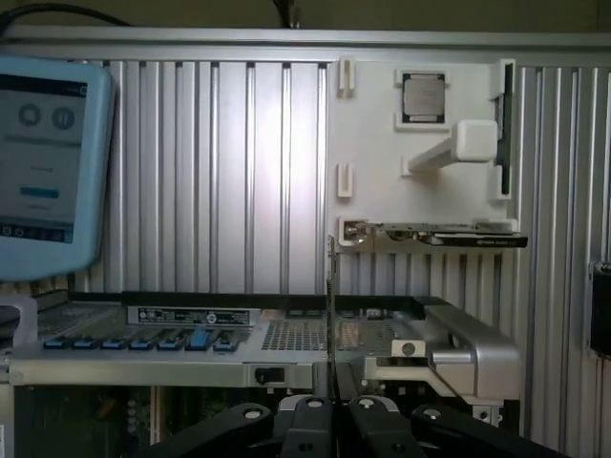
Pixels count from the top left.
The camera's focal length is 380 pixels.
**Question:** Looking at this photo, what's the depth of the card at (439, 236)?
**Answer:** The camera is 33.8 centimetres from the card at (439, 236).

**Question:** What is the direct line distance between the blue-framed pendant at (43, 154) and the white holder at (372, 143)?
**Answer:** 34.4 centimetres

**Question:** Find the distance between the surface at (120, 86) and the camera.
**Answer:** It's about 41.3 centimetres away.

